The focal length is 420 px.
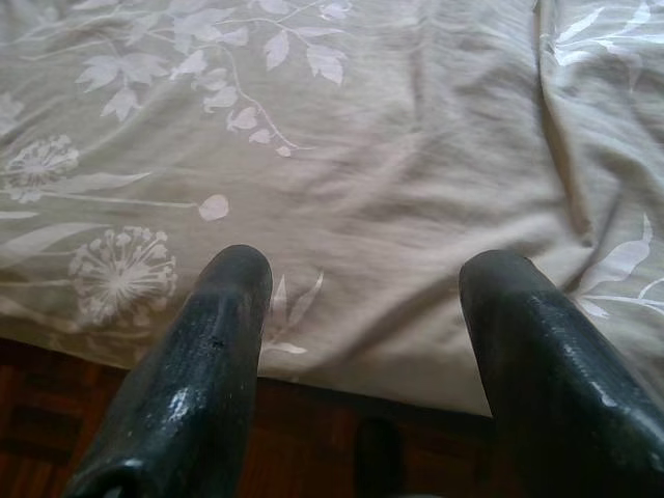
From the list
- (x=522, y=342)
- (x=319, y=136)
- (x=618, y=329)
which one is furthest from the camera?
(x=319, y=136)

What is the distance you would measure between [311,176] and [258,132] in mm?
58

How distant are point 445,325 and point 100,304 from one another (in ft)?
0.838

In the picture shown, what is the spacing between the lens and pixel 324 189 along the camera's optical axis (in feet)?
1.011

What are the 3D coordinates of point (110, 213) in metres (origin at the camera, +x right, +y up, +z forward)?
(-0.166, 0.025, 0.318)

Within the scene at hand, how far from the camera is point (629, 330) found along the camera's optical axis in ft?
0.871

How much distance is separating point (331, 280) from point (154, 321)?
0.139m

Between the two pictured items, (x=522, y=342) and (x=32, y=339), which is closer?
(x=522, y=342)

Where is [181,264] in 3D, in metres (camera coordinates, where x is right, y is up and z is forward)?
(-0.108, -0.013, 0.305)

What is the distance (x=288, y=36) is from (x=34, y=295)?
0.291 metres

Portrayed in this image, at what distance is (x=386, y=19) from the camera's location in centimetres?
35.2

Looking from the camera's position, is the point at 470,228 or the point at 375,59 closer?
the point at 470,228

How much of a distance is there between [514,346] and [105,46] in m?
0.412

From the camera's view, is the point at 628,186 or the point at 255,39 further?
the point at 255,39

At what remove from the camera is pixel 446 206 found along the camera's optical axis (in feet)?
0.979

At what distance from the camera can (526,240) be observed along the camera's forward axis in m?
0.287

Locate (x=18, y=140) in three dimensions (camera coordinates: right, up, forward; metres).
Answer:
(-0.252, 0.086, 0.340)

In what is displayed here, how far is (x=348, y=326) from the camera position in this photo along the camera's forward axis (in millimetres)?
289

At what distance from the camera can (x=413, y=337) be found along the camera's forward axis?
28.4 centimetres

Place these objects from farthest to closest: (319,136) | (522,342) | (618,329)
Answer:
(319,136) > (618,329) > (522,342)

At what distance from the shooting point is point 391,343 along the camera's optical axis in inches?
11.27

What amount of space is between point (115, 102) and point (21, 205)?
0.109 metres

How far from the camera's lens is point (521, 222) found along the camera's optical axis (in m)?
0.291
